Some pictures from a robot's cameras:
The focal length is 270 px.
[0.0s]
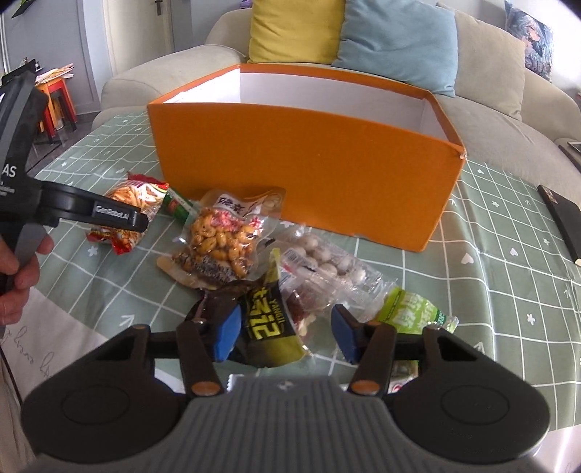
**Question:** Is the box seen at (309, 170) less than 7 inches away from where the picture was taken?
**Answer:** no

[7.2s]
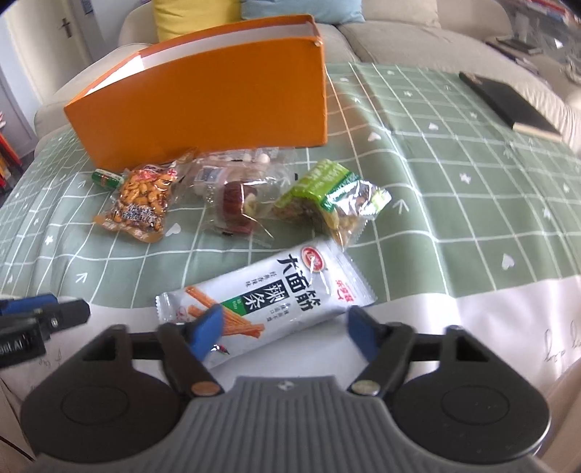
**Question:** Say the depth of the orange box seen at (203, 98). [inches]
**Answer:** 8.7

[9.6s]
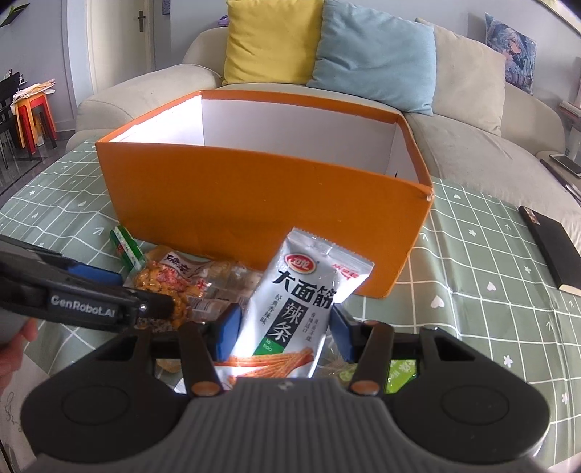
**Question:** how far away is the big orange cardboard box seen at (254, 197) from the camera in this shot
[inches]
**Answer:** 7.7

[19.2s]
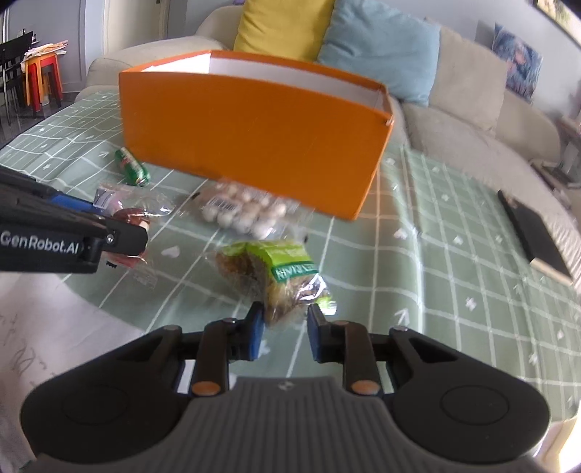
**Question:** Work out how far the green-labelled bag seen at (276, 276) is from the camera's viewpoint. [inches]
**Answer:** 5.0

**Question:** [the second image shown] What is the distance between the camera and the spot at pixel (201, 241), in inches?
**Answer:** 8.3

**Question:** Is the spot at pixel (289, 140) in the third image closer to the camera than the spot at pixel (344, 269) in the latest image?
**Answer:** no

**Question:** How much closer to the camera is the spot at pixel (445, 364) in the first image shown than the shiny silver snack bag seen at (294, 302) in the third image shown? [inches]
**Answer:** 3.4

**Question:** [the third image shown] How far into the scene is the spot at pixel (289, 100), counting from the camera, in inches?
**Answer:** 13.2

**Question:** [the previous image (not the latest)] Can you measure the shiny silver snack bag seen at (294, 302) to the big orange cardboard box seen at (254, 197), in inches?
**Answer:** 3.4

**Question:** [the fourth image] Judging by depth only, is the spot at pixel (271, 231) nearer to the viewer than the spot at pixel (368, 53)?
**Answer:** yes

